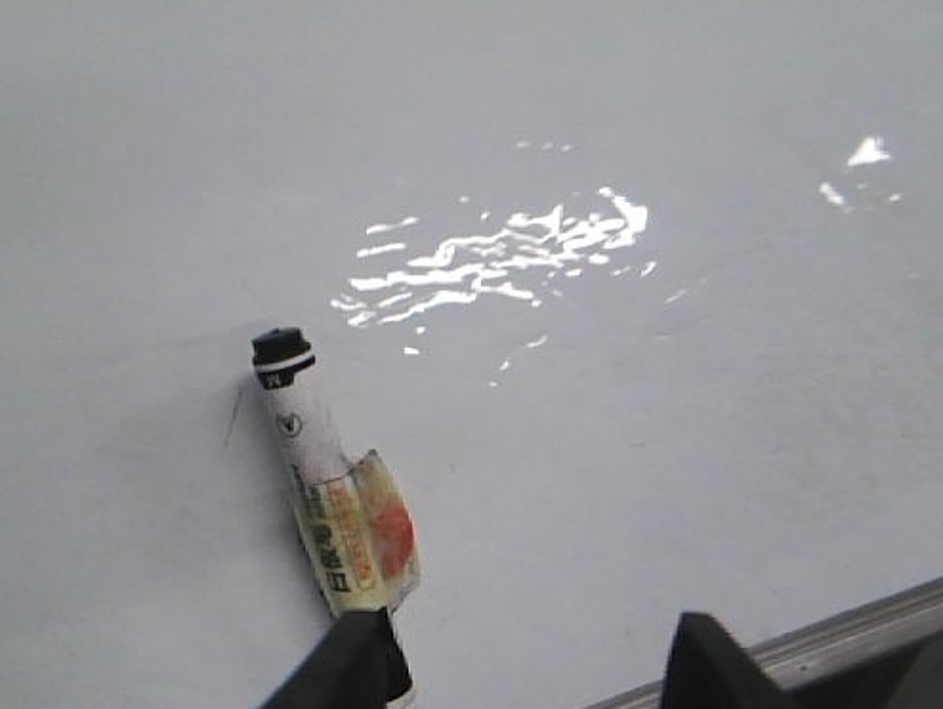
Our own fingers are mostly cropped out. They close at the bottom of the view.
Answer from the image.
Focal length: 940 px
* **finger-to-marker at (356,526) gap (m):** 0.141
